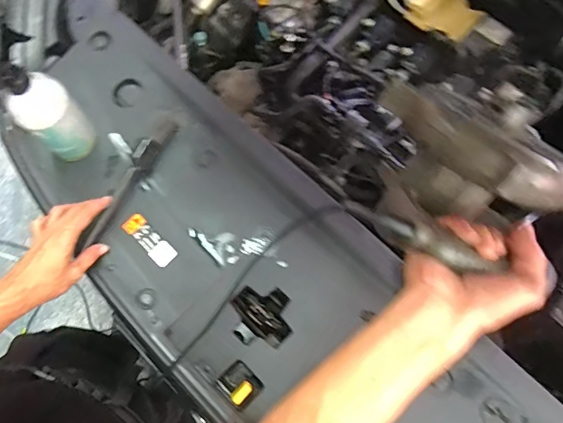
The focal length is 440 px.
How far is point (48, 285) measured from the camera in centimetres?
49.1

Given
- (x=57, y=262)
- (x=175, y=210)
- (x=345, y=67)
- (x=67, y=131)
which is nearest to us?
(x=57, y=262)

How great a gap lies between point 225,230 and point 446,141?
304mm

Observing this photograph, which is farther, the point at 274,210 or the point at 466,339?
the point at 274,210

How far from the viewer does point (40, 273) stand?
486 mm

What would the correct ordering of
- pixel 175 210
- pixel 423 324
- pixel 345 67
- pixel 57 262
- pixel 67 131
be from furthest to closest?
1. pixel 345 67
2. pixel 175 210
3. pixel 67 131
4. pixel 57 262
5. pixel 423 324

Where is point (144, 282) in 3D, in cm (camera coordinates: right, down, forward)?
(-19.0, 9.8, 57.7)

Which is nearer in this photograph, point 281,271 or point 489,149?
point 489,149

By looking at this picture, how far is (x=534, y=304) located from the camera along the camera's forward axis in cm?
39.3

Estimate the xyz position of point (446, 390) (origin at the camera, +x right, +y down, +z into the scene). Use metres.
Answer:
(0.200, 0.226, 0.581)

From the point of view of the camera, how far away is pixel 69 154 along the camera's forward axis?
592 mm

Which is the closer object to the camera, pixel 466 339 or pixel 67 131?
pixel 466 339

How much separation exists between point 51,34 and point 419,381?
0.71m

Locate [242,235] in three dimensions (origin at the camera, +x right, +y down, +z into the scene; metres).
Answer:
(-0.058, 0.034, 0.609)

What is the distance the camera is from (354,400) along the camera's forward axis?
377 mm

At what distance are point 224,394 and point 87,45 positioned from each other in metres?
0.56

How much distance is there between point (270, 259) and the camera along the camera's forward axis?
23.34 inches

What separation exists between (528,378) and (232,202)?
1.414ft

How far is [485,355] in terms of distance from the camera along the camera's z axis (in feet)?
1.91

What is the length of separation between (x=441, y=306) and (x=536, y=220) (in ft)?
1.67

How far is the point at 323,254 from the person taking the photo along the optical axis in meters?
0.60

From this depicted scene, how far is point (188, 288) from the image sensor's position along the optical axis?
58.3 centimetres

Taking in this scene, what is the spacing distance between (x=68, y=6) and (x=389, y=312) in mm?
688
